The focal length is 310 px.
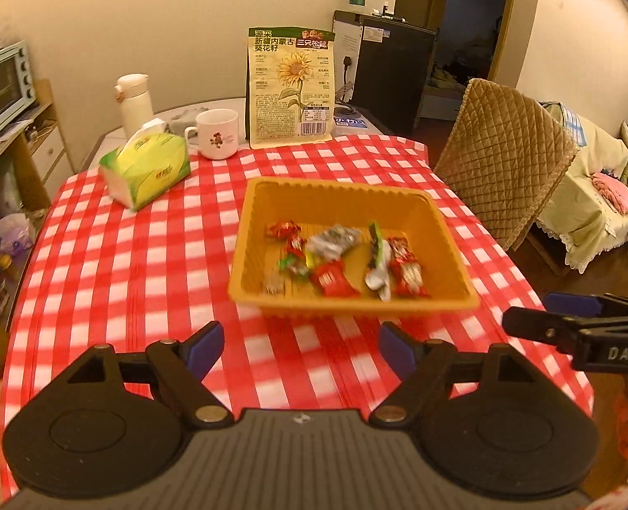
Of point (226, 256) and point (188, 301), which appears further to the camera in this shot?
point (226, 256)

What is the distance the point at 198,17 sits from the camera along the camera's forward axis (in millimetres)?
843

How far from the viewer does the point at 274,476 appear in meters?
0.043

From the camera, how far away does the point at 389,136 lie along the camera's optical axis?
2.281 ft

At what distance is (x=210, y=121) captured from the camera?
1.792 feet

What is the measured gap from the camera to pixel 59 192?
1.505ft

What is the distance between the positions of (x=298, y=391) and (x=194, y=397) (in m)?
0.247

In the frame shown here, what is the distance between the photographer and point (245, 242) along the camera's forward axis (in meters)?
0.329

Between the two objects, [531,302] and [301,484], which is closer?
[301,484]

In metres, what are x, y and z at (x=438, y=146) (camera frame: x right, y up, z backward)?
(1.192, 1.031, -2.616)

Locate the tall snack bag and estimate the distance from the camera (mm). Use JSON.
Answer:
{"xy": [291, 88], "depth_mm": 569}

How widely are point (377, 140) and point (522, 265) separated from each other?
1.488 metres

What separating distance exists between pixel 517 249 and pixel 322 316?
1846 millimetres

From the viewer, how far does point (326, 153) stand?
2.024 feet

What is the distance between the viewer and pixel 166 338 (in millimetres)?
306

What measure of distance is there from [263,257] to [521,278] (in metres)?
0.425

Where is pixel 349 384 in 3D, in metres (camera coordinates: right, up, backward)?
(0.038, -0.134, -0.296)

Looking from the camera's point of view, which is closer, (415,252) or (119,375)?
(119,375)
